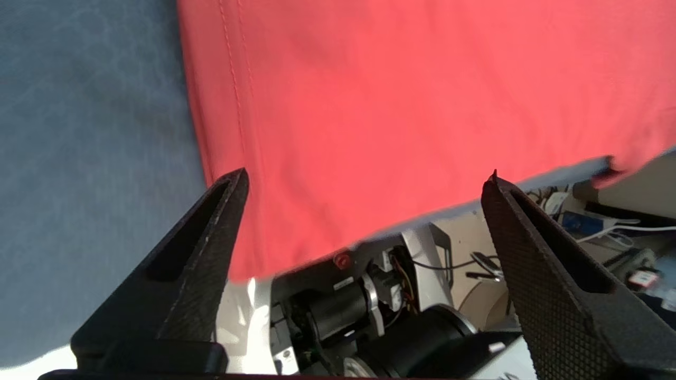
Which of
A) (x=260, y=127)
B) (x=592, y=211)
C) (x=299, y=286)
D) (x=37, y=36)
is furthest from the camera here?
(x=592, y=211)

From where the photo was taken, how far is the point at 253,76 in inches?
5.75

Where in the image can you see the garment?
(396, 105)

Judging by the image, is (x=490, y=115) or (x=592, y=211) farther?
(x=592, y=211)

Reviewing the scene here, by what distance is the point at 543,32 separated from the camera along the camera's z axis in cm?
24.6

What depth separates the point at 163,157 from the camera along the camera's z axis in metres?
0.137

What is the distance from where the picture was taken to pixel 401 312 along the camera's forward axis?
2.507 ft

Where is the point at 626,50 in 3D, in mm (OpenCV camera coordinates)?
(264, -132, 311)

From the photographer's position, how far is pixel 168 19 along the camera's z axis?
0.124 m

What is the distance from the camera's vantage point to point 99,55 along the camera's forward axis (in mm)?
117

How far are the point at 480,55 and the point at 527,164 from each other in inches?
4.52

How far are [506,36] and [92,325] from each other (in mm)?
261

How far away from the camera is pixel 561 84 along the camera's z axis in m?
0.269

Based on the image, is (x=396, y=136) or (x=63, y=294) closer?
(x=63, y=294)

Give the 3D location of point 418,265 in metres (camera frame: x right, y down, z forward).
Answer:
(0.162, 0.141, 0.688)

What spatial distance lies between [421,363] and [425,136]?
1.120 ft

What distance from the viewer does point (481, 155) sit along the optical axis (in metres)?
0.248

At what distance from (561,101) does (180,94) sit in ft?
0.925
